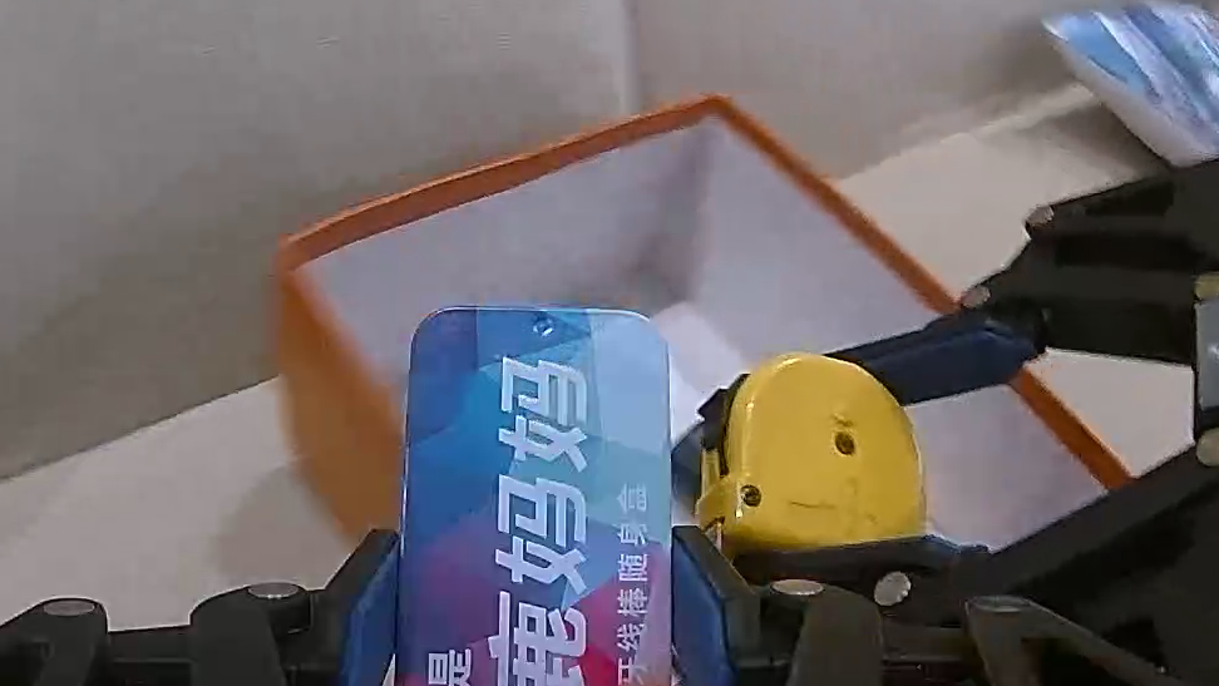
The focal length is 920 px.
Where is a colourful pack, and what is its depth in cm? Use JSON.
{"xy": [536, 523], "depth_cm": 13.6}
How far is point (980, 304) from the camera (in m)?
0.19
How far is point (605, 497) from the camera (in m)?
0.14
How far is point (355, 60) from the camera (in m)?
0.40
